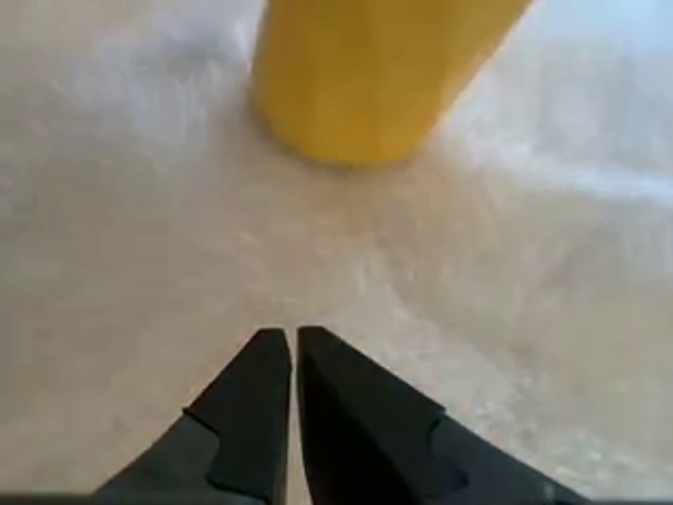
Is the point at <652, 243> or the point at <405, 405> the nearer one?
the point at <405, 405>
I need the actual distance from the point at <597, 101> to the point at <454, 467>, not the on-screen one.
300 millimetres
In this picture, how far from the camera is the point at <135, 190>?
227 millimetres
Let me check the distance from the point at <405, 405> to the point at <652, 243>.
231 millimetres
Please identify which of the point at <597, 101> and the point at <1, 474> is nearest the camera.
the point at <1, 474>
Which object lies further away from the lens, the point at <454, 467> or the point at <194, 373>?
the point at <194, 373>
